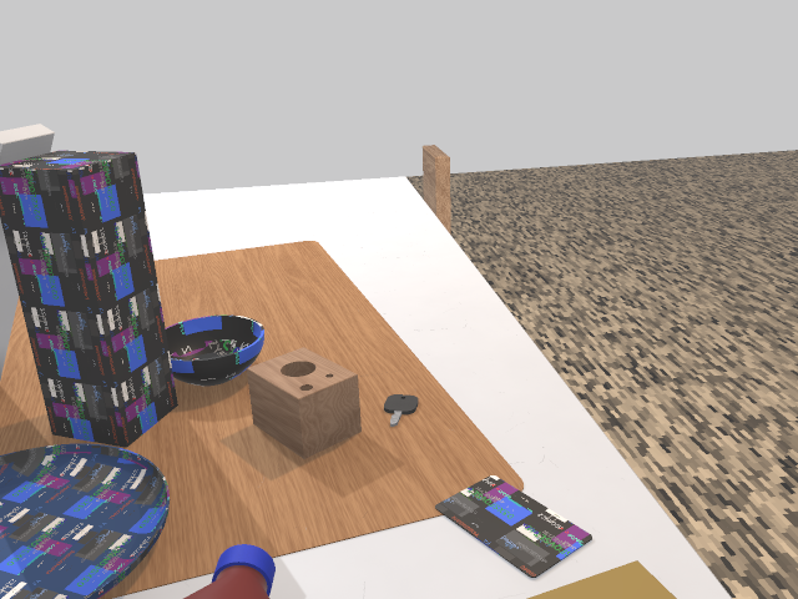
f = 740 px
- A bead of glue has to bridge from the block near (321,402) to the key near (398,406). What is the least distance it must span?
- 2.3 centimetres
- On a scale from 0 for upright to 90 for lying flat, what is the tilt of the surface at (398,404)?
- 89°
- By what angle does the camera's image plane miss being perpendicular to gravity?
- 69°
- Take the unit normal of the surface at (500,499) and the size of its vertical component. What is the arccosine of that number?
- 0°
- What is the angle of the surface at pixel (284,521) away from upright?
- 90°
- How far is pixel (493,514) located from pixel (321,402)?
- 14.6 centimetres
